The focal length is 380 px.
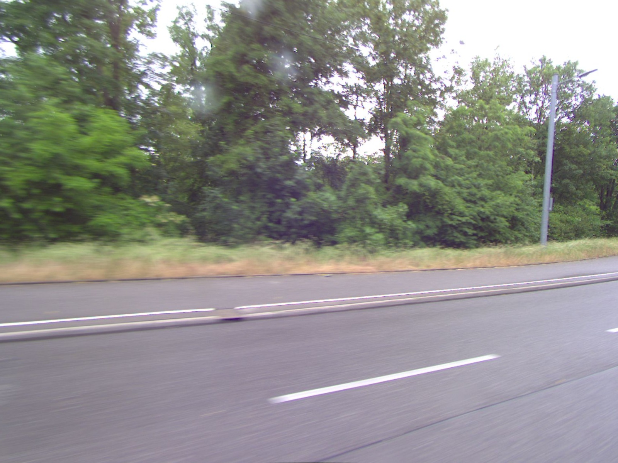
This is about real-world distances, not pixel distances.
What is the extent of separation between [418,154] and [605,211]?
3433cm

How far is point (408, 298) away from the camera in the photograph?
28.5ft

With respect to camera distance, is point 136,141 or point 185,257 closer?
point 185,257

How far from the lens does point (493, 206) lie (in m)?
18.3

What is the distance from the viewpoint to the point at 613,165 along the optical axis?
36430 millimetres

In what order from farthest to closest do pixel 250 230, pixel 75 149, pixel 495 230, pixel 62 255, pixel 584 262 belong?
pixel 495 230 → pixel 584 262 → pixel 250 230 → pixel 75 149 → pixel 62 255

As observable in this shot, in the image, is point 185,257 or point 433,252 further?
point 433,252

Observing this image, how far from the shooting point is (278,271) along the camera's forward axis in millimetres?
10309

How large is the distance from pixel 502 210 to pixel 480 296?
10.7 meters

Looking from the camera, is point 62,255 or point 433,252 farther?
point 433,252

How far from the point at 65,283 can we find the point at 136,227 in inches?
218

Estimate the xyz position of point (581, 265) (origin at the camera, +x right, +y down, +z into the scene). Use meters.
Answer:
(11.13, 1.34, 15.36)

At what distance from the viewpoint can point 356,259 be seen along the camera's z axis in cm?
1318

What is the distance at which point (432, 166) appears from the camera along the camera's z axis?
18557 millimetres

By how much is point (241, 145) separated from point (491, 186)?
13.6m

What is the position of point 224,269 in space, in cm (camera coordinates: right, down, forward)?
(-216, 96, 984)

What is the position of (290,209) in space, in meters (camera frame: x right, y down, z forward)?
(-0.68, -0.77, 13.97)

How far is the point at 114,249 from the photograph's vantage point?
10360 millimetres

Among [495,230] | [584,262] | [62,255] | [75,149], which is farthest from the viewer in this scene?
[495,230]

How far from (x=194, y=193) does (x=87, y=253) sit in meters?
19.7

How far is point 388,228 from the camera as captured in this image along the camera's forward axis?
16222 mm

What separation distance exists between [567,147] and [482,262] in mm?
24099

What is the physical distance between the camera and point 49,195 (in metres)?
11.1
